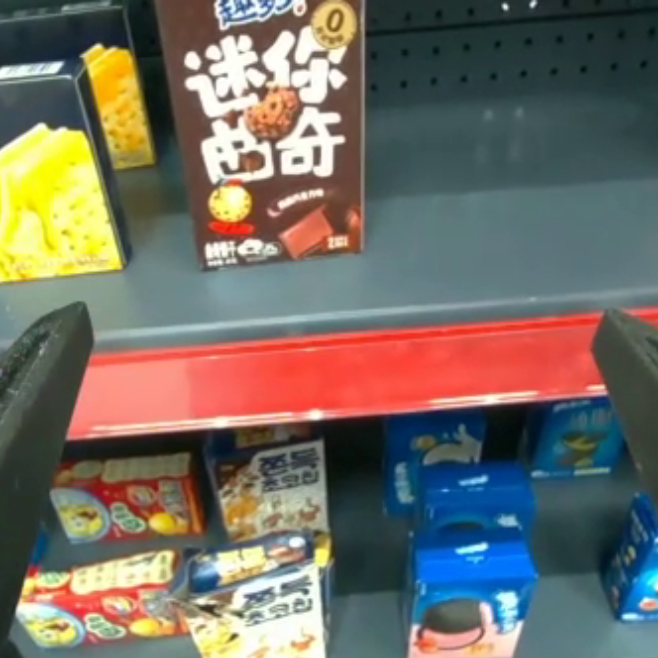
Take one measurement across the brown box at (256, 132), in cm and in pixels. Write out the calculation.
Physical size ≈ 8.6 cm
Edge pixels: (176, 135), (362, 130)
Apparent size = √((362 − 176)² + (135 − 130)²) = 186 px
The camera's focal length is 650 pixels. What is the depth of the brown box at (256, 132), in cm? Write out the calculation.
Depth = focal length × physical size / apparent size = 650 × 8.6 / 186 = 30.1 cm
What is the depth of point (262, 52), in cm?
27.4
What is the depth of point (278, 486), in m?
0.60
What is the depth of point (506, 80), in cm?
50.0
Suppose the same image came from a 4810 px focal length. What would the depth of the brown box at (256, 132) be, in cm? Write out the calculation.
Depth = focal length × physical size / apparent size = 4810 × 8.6 / 186 = 222.4 cm
